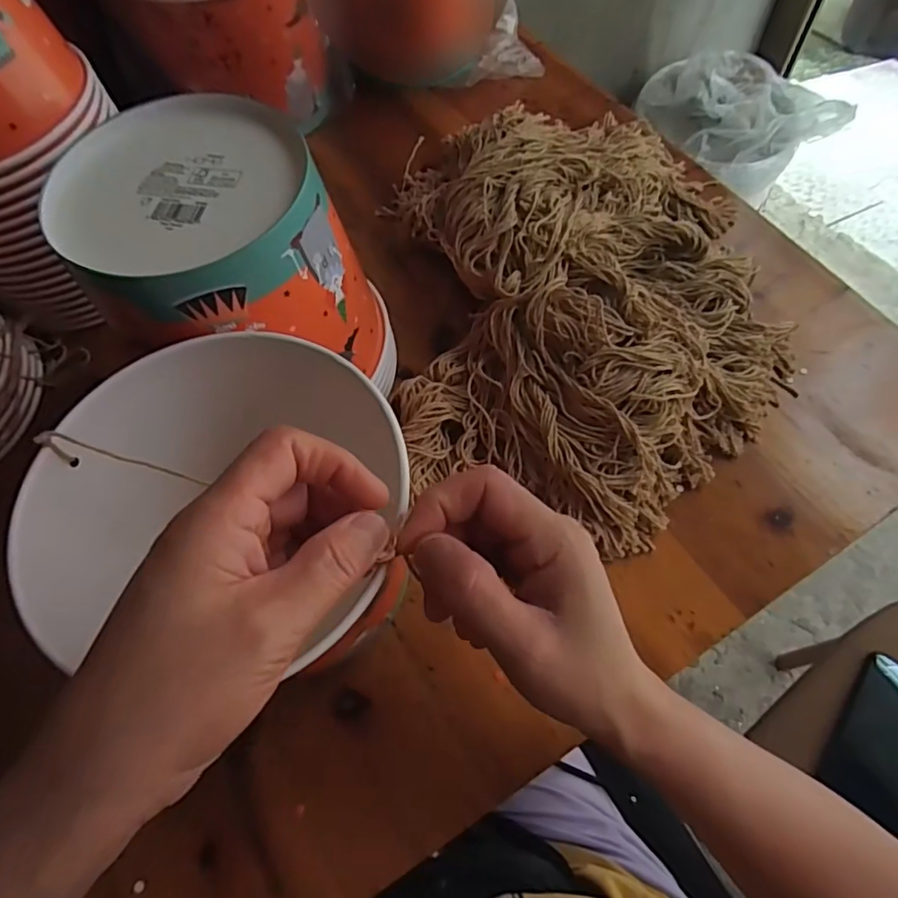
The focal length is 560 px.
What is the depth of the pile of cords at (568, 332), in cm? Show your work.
Edges: (608, 113), (608, 561)
Actual span: about 32.3 cm
Span in pixels = 561 - 113 = 448 px
Distance from the camera = focal length * actual span / span in pixels = 560 * 32.3 / 448 = 40.4 cm
